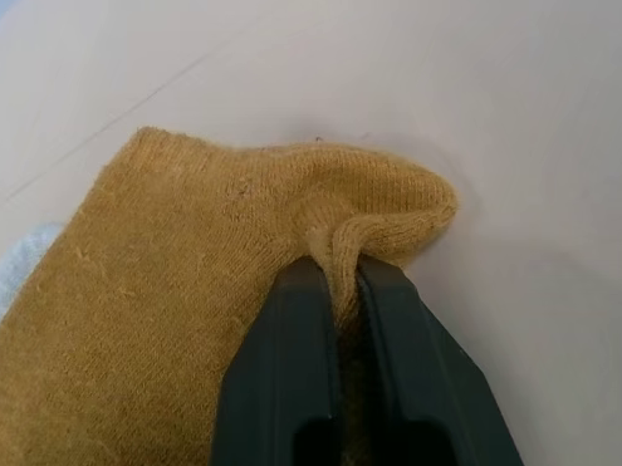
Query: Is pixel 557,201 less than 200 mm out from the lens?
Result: Yep.
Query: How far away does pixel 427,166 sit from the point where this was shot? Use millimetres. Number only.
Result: 124
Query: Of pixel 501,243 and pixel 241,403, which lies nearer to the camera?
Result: pixel 241,403
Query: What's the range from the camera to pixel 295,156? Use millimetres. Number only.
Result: 104
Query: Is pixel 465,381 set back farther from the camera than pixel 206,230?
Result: Nope.
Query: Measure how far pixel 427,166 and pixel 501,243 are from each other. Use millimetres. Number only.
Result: 30
